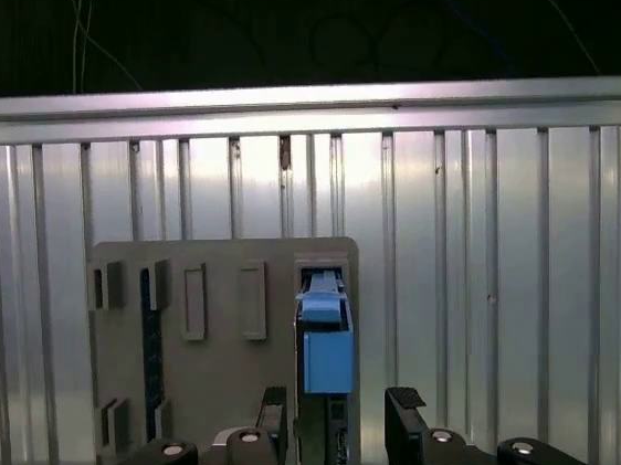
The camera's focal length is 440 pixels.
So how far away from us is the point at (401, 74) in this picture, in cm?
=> about 115.3cm
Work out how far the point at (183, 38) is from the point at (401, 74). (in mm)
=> about 588mm
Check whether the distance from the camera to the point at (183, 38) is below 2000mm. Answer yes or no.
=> yes
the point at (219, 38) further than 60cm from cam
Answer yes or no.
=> yes
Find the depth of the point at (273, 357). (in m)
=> about 0.337m
